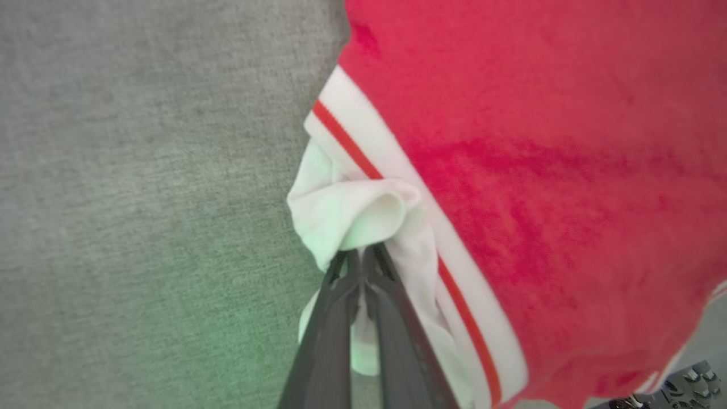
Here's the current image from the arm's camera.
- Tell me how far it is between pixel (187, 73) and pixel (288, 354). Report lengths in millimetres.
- 110 millimetres.
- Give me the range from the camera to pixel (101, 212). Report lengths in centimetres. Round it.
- 9 centimetres.
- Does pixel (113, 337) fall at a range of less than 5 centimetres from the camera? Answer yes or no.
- No.
